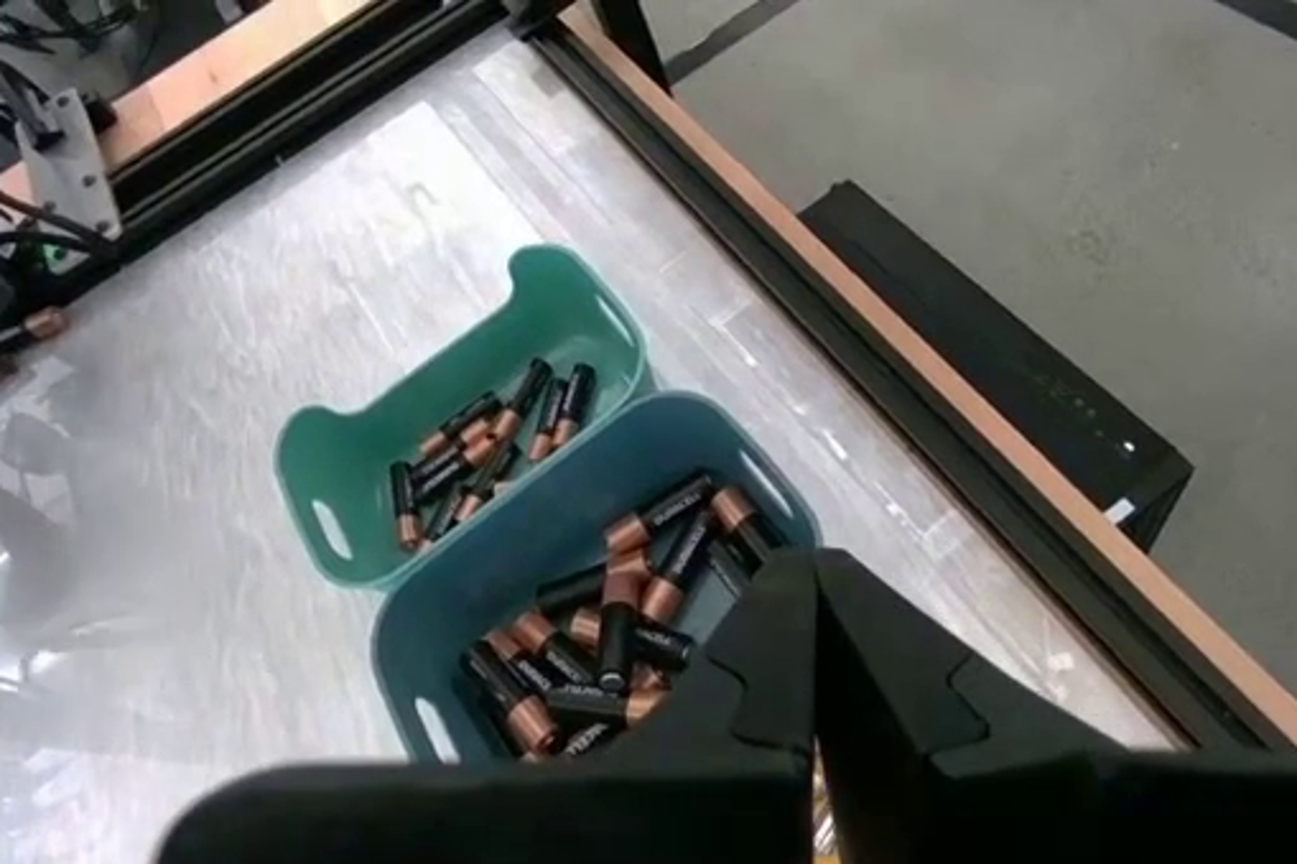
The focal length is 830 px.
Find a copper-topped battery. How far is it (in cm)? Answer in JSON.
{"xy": [689, 493], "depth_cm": 33.9}
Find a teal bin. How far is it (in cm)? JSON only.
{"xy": [564, 322], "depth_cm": 39.2}
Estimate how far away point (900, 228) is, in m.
0.855
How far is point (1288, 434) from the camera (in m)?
1.155
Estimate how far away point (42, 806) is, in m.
0.368
